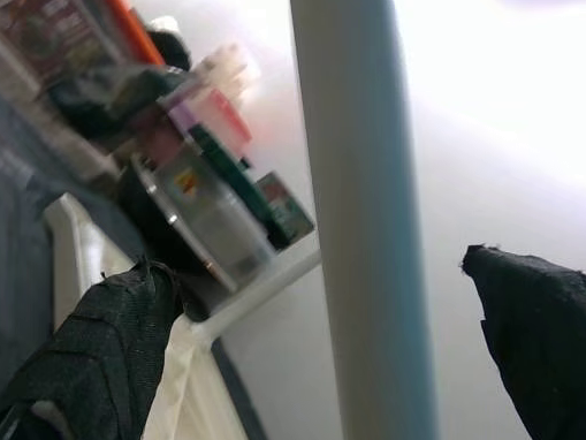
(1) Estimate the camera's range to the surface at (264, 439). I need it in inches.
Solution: Approximately 36.5 in
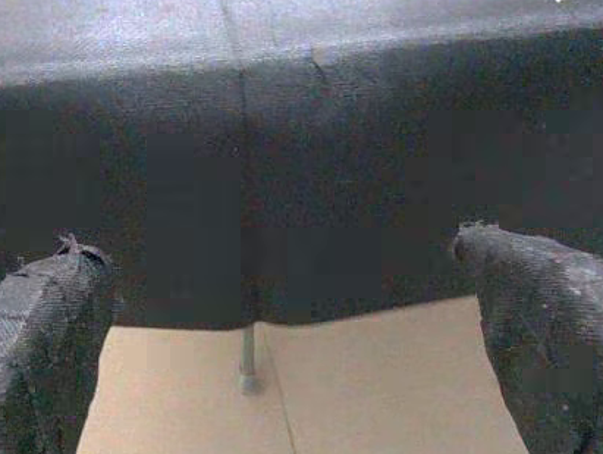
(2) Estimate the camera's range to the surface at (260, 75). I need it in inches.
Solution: Approximately 8.9 in
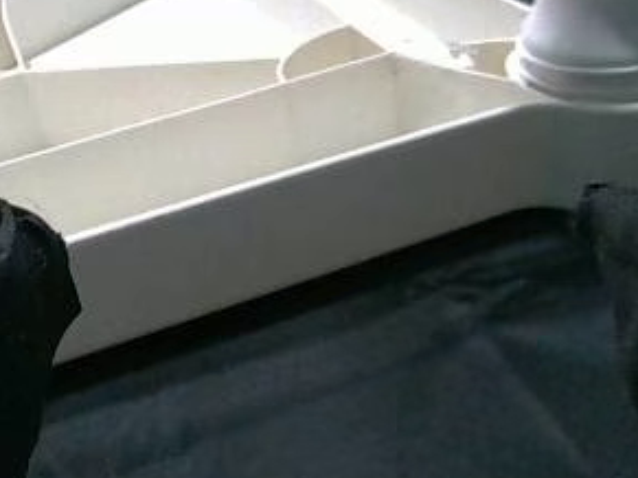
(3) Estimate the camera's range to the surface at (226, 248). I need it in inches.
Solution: Approximately 8.7 in
